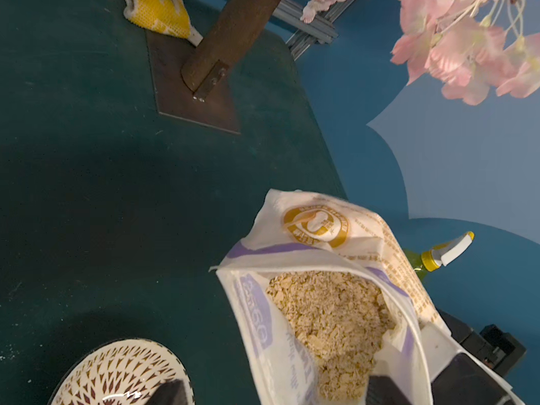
Give the horizontal offset in the image from the fingertips to the oat bag at x=309, y=233. Tell me briefly. It's 17 millimeters to the right.
Give the horizontal offset in the image from the fingertips to the cream lattice bowl at x=107, y=387. Tell me briefly. It's 142 millimeters to the left.
fingertips to the oat bag at x=309, y=233, forward component along the tool axis only? Tell me briefly. Close to 91 millimeters.
How far does the hand have to reach forward to get level with the cream lattice bowl at x=107, y=387? Tell me briefly. It's 122 millimeters.
What is the vertical displacement of the cream lattice bowl at x=107, y=387 from the gripper axis in the end effector's frame? Tell me briefly. That's 178 millimeters down, gripper frame.
